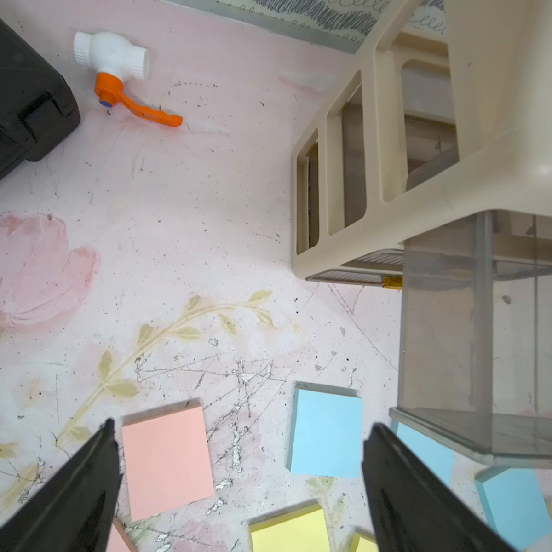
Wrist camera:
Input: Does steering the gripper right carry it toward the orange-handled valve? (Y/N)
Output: N
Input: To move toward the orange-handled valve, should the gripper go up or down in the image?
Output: Up
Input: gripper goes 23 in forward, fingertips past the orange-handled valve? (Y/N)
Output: Y
